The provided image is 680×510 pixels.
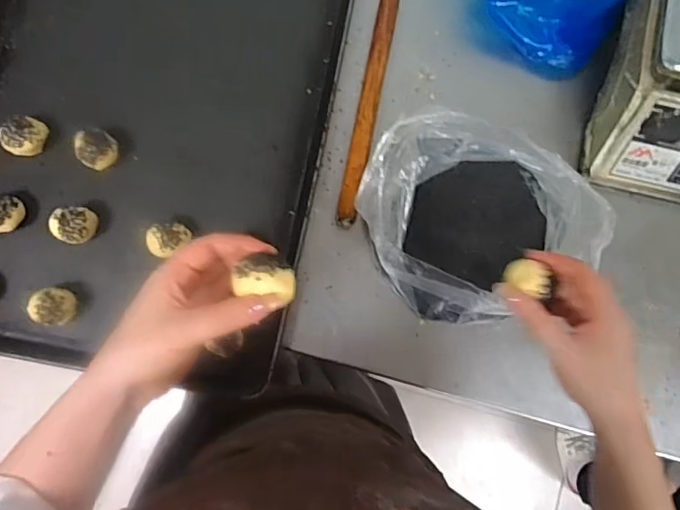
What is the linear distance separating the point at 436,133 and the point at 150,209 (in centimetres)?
34.0

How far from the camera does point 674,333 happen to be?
616mm

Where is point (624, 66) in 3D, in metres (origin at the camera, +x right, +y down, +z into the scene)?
(0.326, -0.217, 0.573)

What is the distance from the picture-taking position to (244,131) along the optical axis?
59.3 centimetres

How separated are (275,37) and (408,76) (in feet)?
0.550

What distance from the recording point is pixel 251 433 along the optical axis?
439 millimetres

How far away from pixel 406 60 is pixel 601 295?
376 millimetres

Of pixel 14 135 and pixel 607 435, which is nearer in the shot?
pixel 607 435

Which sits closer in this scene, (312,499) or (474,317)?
(312,499)

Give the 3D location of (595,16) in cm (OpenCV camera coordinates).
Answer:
(29.9, -27.9, 58.5)

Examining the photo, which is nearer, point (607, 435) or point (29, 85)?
point (607, 435)

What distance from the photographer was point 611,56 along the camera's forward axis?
1.988ft

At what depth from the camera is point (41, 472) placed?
328mm

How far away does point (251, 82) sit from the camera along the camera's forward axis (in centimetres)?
59.8

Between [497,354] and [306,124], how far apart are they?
0.362 m

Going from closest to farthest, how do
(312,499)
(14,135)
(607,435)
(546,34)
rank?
(312,499) → (607,435) → (14,135) → (546,34)

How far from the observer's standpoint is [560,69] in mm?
625

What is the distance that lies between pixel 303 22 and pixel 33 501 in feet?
1.777

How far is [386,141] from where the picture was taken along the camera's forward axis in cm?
51.3

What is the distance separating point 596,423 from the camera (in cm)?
39.2

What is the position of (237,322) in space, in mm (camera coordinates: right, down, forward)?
(-69, 46, 343)

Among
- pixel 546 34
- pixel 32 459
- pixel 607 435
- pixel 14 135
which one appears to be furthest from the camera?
pixel 546 34

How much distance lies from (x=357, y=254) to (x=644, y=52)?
38.3 cm
